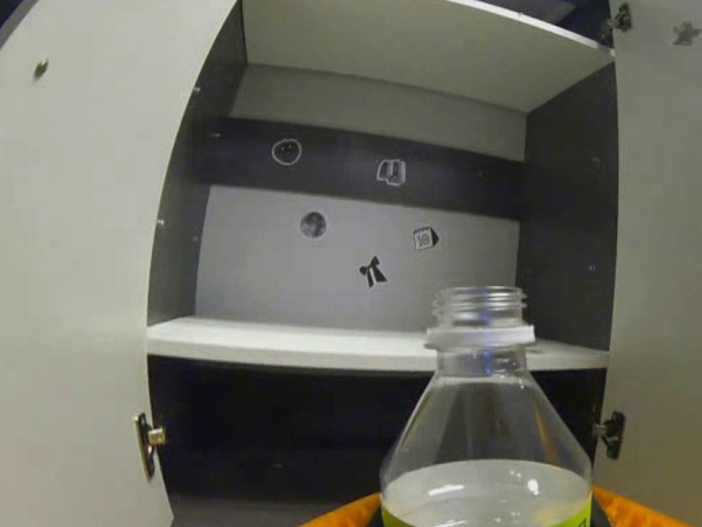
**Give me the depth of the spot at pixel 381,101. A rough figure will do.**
680 millimeters

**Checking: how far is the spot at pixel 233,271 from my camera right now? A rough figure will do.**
642 millimeters

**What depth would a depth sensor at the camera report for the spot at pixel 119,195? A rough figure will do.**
272 millimeters

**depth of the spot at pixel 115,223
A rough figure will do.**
272 millimeters

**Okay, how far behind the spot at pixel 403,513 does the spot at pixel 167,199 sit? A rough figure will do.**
329 millimeters

